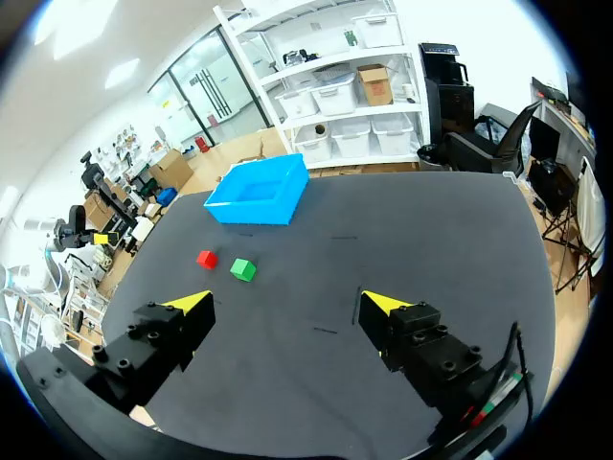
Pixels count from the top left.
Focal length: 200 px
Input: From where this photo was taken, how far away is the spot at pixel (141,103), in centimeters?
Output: 302.9
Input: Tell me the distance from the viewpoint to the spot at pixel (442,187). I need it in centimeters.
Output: 31.9
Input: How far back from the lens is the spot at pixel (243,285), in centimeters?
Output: 35.3
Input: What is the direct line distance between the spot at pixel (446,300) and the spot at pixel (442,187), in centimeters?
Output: 22.9
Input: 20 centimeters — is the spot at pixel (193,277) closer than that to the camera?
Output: no
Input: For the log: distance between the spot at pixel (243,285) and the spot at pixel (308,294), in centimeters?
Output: 12.9
